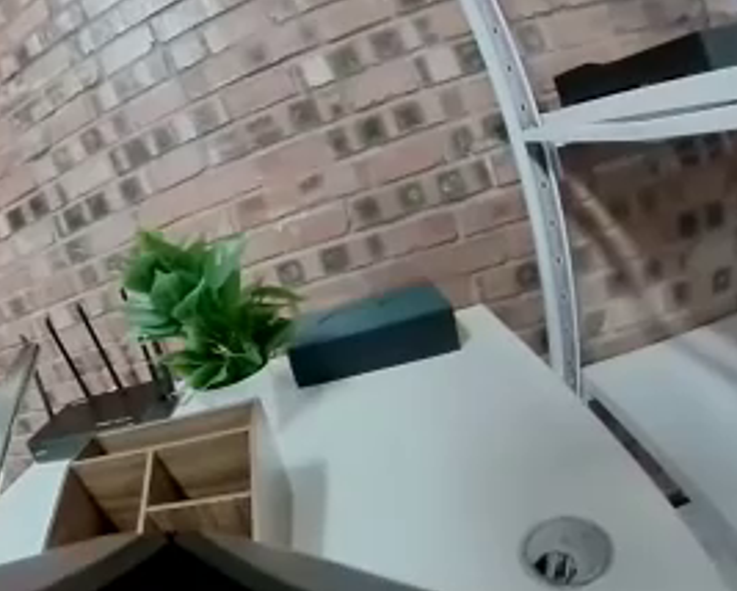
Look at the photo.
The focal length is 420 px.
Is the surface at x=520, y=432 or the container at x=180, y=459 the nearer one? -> the container at x=180, y=459
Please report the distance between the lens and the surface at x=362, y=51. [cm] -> 64.5 centimeters
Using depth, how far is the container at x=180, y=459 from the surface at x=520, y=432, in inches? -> 12.5 inches
